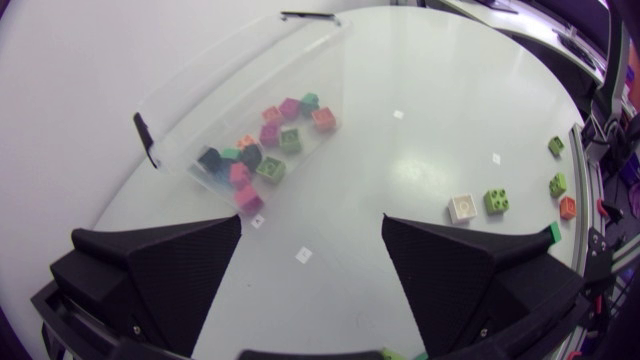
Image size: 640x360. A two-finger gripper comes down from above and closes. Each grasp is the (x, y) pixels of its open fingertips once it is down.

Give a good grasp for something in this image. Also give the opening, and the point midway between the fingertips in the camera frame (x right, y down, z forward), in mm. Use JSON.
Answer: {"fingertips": [[438, 217], [479, 206]], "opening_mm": 69, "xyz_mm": [200, 65, 252]}

